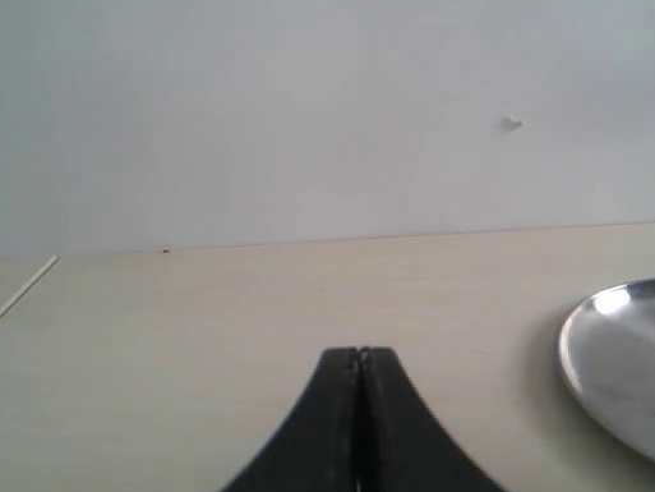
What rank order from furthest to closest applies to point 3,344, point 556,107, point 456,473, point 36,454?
point 556,107 → point 3,344 → point 36,454 → point 456,473

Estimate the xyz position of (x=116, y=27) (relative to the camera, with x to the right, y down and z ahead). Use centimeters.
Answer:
(-20.0, -20.8, 60.5)

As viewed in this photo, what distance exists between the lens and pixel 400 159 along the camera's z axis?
66.2cm

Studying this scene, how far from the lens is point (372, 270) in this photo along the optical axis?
0.640m

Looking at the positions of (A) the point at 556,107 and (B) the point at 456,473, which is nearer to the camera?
(B) the point at 456,473

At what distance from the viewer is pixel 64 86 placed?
63.5cm

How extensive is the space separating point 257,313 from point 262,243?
0.155 metres

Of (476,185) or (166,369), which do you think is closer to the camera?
(166,369)

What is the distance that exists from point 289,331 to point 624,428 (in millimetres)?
271

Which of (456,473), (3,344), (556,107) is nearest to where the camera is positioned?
(456,473)

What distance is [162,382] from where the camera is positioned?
0.499 m

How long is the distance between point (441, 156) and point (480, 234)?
0.340ft

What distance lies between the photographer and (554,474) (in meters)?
0.376

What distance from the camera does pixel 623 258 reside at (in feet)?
2.013

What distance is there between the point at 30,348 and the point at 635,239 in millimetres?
593

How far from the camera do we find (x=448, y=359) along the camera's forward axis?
0.488m

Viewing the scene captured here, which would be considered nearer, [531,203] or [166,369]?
[166,369]

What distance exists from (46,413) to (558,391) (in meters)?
0.371

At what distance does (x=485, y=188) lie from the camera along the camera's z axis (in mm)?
677

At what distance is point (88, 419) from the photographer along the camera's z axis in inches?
18.38

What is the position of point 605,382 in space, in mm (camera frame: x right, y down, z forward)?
(196, 96, 440)

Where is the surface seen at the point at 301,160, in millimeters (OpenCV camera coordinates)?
(-27, -91, 666)

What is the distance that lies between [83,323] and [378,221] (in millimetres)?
316
